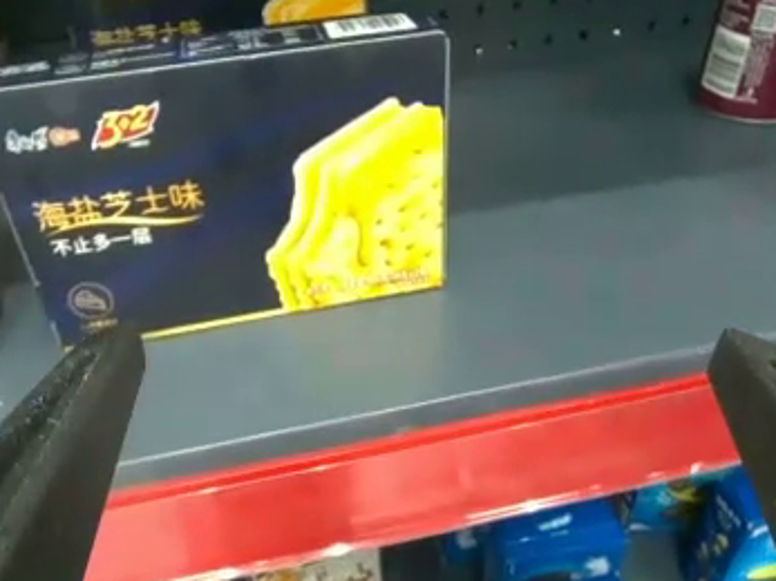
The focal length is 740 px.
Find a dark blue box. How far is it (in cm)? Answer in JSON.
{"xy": [233, 193], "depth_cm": 26.3}
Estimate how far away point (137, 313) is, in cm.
28.6
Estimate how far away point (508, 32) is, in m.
0.470
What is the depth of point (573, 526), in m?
0.548
